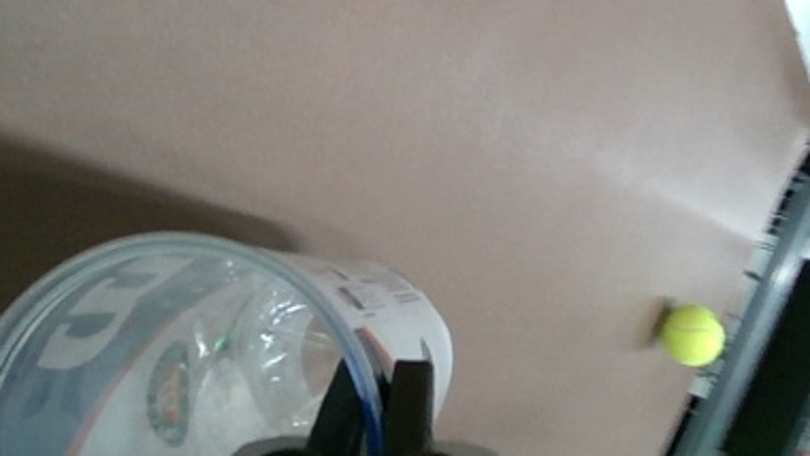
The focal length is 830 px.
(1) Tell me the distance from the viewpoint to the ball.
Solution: 90.5 cm
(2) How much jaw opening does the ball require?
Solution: 6.9 cm
